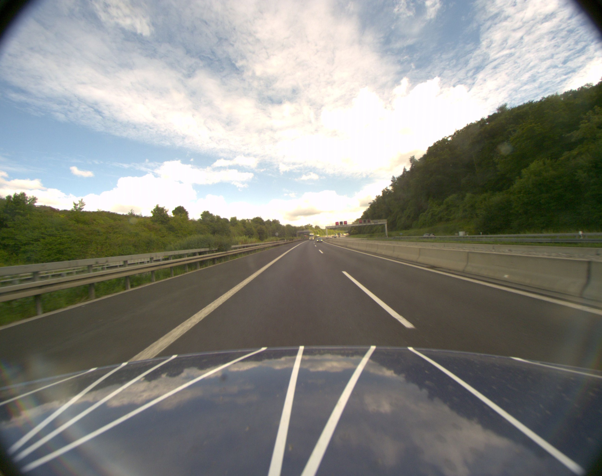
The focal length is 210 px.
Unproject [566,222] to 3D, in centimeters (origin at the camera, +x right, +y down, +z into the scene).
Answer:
(4015, -271, 3215)

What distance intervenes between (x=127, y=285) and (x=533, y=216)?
183 feet

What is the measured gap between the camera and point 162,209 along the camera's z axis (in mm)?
57062

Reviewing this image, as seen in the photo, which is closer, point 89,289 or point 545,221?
point 89,289

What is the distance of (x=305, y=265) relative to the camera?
12886 mm

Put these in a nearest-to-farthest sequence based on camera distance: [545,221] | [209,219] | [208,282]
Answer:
1. [208,282]
2. [545,221]
3. [209,219]

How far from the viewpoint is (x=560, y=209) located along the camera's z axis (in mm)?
32559

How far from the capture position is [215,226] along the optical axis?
76569mm

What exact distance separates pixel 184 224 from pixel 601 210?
7889 centimetres

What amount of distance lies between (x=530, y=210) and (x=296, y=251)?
134ft

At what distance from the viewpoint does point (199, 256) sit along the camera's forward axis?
1425cm

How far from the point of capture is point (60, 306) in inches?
230

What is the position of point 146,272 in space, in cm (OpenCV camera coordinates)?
(-621, 128, 844)

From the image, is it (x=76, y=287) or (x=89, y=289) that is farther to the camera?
(x=89, y=289)

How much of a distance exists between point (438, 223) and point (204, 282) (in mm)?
83588

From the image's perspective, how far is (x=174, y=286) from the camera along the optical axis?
314 inches

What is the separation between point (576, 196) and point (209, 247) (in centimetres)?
4818

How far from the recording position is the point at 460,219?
64.1m

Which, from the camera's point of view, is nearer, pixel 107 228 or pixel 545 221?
pixel 545 221

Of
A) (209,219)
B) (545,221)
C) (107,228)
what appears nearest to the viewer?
(545,221)

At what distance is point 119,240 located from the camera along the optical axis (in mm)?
39331

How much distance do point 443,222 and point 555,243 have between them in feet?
191

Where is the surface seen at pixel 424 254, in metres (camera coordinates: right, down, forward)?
(6.54, 0.75, 11.31)
